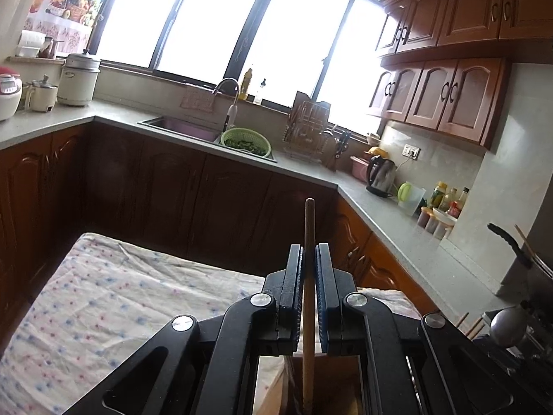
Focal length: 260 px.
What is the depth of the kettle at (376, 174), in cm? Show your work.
True span ≈ 17.6 cm
Opposite edges: (366, 173), (394, 178)
Span in the image = √((394 - 366)² + (178 - 173)²) = 28 px
Depth = focal length · true span / span in the image = 260 · 17.6 / 28 = 163.4 cm
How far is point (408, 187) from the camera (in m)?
1.285
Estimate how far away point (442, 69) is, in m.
1.139
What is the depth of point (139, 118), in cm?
123.1
